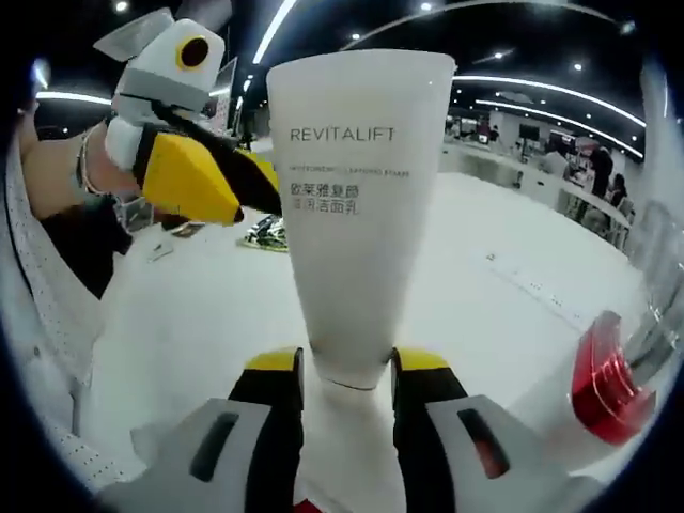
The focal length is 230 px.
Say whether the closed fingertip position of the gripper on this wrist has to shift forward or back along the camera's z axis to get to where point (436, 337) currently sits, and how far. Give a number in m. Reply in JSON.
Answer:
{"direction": "forward", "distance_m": 0.070}

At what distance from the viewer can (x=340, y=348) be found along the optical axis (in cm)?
10.5

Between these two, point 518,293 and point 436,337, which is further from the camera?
point 518,293

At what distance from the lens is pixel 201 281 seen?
26.0cm

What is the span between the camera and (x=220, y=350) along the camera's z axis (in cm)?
17.7

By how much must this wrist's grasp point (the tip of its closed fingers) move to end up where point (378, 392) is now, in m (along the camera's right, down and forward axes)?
(0.015, 0.055, 0.024)

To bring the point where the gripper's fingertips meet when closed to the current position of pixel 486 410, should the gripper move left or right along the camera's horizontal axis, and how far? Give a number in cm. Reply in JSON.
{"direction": "right", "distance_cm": 3.3}

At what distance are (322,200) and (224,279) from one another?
0.258 m

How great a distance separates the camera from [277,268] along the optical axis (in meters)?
0.292

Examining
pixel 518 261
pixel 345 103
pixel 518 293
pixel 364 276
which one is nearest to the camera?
pixel 345 103

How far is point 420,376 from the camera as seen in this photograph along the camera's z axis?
7.9 centimetres

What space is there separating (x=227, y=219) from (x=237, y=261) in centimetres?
25.8

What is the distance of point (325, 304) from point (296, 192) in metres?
0.046

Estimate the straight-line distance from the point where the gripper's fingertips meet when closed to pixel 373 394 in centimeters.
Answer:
6.1

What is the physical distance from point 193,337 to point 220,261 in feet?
0.471

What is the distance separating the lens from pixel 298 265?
86mm

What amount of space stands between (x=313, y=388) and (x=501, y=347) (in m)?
0.185

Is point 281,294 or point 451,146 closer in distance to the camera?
point 281,294

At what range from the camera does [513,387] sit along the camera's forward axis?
13.4 cm

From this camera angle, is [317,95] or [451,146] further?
[451,146]

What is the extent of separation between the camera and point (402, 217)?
0.065m

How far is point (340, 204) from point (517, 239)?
47.4cm

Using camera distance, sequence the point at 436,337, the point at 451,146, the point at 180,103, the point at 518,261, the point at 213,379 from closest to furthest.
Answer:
1. the point at 180,103
2. the point at 213,379
3. the point at 436,337
4. the point at 518,261
5. the point at 451,146

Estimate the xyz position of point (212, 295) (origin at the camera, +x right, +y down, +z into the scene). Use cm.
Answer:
(-16.4, 5.3, 24.0)

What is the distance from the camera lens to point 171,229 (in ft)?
1.318

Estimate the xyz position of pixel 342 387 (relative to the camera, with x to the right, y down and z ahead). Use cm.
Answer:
(-0.2, 10.7, 15.6)

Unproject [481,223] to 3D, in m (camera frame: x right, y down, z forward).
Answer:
(0.298, -0.062, 0.431)
